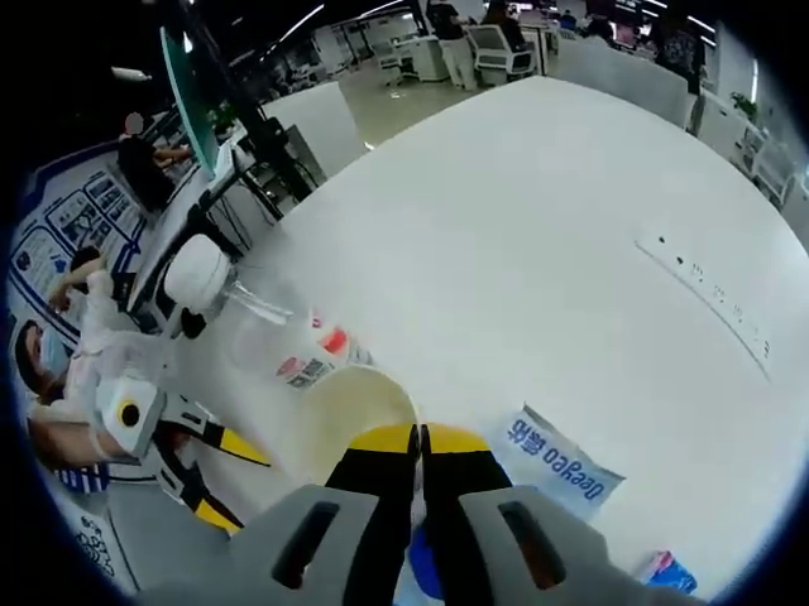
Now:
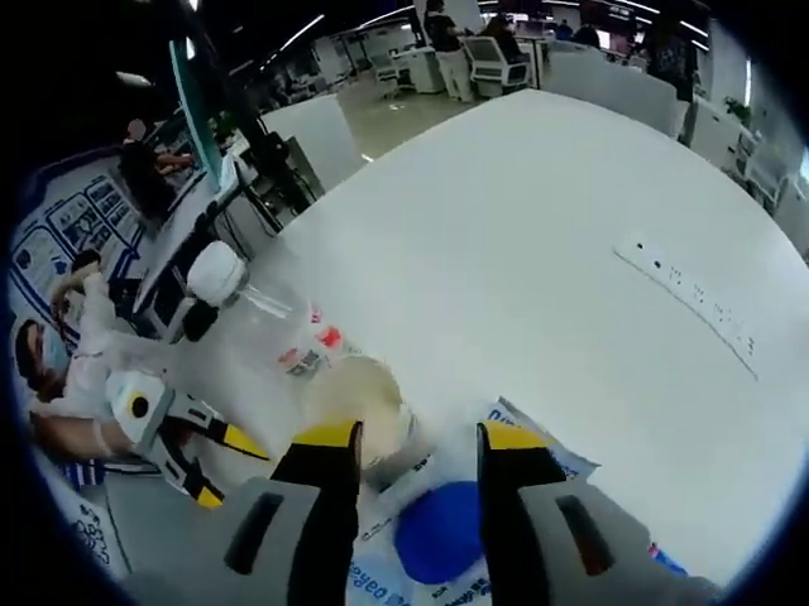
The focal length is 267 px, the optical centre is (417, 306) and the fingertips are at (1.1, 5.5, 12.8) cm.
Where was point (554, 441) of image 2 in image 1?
[582, 454]
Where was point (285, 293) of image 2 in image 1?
[283, 289]
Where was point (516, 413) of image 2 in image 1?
[541, 423]
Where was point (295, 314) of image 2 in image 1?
[294, 318]
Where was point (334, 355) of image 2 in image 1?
[339, 361]
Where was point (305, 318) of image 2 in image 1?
[305, 323]
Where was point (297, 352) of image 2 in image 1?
[297, 362]
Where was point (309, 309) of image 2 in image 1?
[309, 313]
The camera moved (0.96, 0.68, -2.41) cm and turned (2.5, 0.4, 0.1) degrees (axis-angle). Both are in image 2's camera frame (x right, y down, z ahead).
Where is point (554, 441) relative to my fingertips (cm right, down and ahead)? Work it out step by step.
Same point in image 1: (582, 454)
Lens distortion: too large to triangulate
Estimated depth ~ 15.3 cm
Right of the camera ~ 9.8 cm
Down from the camera ~ 9.6 cm
From the fingertips = (right, down, depth) - fingertips = (9.8, 9.6, 15.3) - (1.1, 5.5, 12.8) = (8.7, 4.1, 2.5) cm
Between the fingers? no
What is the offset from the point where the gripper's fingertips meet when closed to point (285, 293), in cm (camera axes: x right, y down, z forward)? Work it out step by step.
Same point in image 1: (283, 289)
Lens distortion: small
With the camera's turn undone = (283, 289) rotated by (-2.5, -0.4, -0.1) degrees = (281, 301)
Shift in y = 301 - 293 = 8 px, too small to triangulate
Estimated depth ~ 14.6 cm
Right of the camera ~ -7.9 cm
Down from the camera ~ -0.8 cm
From the fingertips = (right, down, depth) - fingertips = (-7.9, -0.8, 14.6) - (1.1, 5.5, 12.8) = (-9.0, -6.3, 1.8) cm
Between the fingers? no
